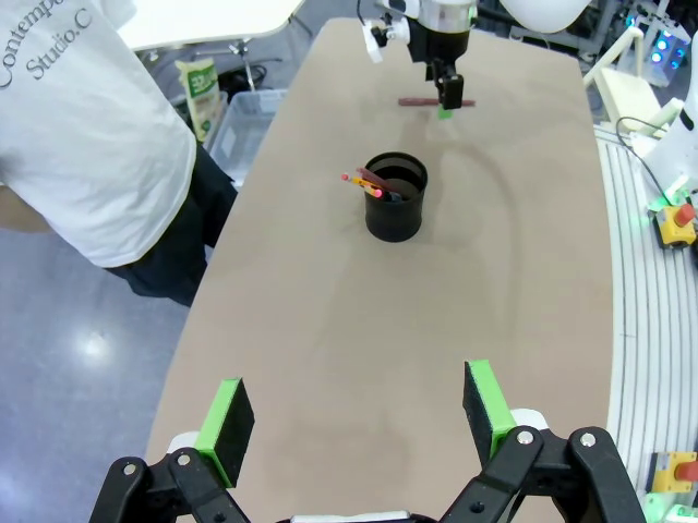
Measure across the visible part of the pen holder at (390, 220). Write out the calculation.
Real span ≈ 12.2 cm
Edges: (396, 153), (396, 241)
Span in the image = 241 − 153 = 88 px
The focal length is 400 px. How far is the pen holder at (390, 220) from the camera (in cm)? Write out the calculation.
Depth = focal length × real span ÷ span in the image = 400 × 12.2 ÷ 88 = 55.5 cm
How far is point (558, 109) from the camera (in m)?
0.647
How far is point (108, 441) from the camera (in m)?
1.356
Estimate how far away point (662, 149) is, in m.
0.656
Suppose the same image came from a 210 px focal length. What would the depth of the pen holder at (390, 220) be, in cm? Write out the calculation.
Depth = focal length × real span ÷ span in the image = 210 × 12.2 ÷ 88 = 29.1 cm
